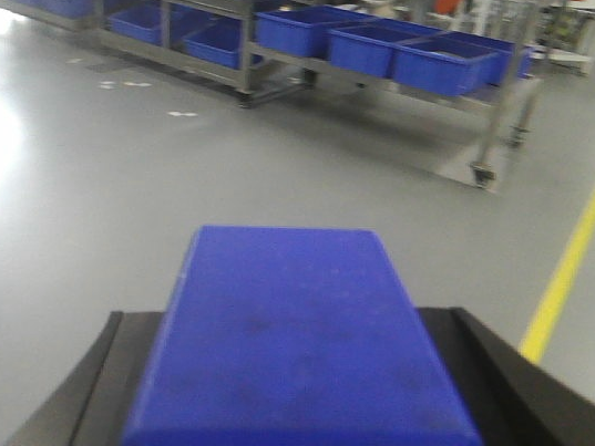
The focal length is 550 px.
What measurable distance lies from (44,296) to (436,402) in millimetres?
1709

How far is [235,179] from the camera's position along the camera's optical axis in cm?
231.2

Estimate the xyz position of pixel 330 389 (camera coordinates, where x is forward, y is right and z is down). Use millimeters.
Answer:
(76, 4, 23)

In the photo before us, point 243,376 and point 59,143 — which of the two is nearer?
point 243,376

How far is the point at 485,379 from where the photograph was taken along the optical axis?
93 mm

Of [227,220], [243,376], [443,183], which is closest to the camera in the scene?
[243,376]

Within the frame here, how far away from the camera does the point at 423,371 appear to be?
0.259ft

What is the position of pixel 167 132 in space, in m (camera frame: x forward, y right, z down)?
(2.688, -0.639, -0.448)

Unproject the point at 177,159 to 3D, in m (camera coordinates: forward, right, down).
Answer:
(2.427, -0.531, -0.281)

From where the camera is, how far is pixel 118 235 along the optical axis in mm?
1891

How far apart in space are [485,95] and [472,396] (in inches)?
100.18

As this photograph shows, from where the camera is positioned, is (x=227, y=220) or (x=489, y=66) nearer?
(x=227, y=220)

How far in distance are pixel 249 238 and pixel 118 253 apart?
178.4 cm

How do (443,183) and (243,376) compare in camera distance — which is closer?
(243,376)

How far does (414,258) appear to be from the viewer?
1.910 meters

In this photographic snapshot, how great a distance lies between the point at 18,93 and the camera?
117.52 inches

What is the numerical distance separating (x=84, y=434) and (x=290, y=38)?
9.077ft

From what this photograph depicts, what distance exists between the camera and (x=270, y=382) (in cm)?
7.7

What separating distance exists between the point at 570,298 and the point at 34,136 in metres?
2.297

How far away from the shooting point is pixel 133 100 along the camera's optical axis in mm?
3048

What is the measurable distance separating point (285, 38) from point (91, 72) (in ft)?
4.612

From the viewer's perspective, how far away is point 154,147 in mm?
2525

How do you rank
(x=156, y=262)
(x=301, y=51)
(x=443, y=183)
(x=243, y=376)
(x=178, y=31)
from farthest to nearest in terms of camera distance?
(x=178, y=31)
(x=301, y=51)
(x=443, y=183)
(x=156, y=262)
(x=243, y=376)
